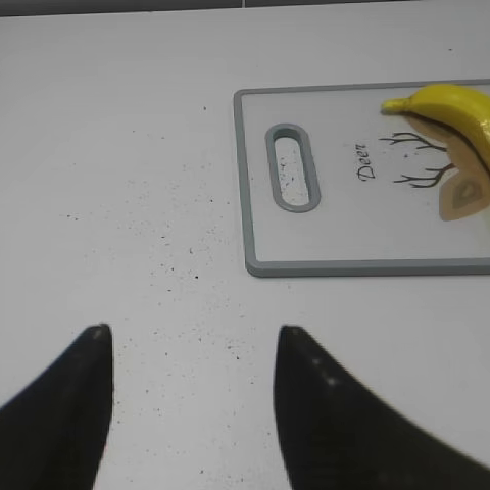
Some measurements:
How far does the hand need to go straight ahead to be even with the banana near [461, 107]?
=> 364 mm
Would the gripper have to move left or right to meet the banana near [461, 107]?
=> right
